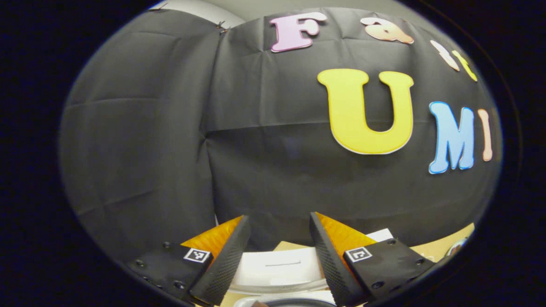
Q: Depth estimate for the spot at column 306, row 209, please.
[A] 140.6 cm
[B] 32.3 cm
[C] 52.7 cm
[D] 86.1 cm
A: [C]
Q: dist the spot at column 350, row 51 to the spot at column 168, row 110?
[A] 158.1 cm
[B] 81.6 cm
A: [B]
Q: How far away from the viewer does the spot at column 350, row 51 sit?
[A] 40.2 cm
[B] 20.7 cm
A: [A]
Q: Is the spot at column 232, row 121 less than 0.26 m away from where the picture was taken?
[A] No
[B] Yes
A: [A]
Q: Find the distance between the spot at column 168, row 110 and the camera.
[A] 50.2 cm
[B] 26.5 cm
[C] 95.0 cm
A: [A]
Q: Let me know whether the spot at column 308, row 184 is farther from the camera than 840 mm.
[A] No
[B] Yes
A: [A]
